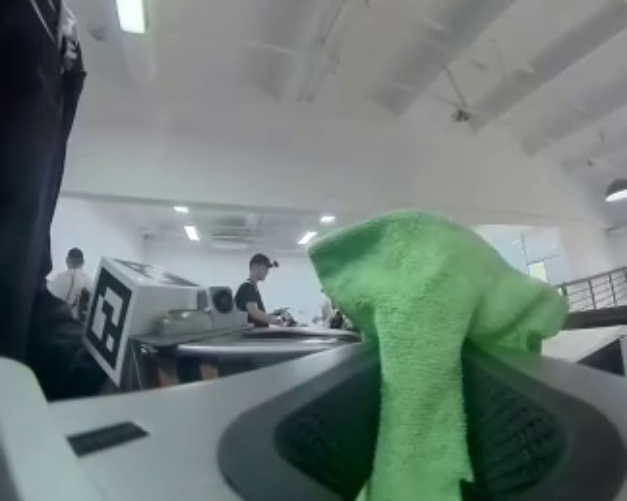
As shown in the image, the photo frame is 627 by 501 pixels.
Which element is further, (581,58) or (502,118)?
(502,118)

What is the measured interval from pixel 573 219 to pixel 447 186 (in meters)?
2.858

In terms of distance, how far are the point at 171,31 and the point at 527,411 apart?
329.1 centimetres

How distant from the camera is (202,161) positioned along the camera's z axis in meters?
2.844

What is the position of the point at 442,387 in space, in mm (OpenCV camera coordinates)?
(42, 51, 94)

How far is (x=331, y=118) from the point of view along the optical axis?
314.7 centimetres

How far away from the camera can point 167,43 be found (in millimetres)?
2421

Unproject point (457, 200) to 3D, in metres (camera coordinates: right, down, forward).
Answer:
(1.780, -0.611, 3.327)

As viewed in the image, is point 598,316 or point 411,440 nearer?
point 411,440

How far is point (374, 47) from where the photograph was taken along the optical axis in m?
2.439

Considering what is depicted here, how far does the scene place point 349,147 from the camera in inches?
123.76

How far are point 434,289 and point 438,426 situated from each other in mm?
51

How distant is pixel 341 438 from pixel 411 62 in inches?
131.54

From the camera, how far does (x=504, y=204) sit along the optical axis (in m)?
3.485

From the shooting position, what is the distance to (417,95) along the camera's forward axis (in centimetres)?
288.0

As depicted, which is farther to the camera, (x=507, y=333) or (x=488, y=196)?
(x=488, y=196)

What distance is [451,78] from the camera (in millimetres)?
2630

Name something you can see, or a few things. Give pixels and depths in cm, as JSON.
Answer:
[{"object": "cloth", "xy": [415, 426], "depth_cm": 9.6}]
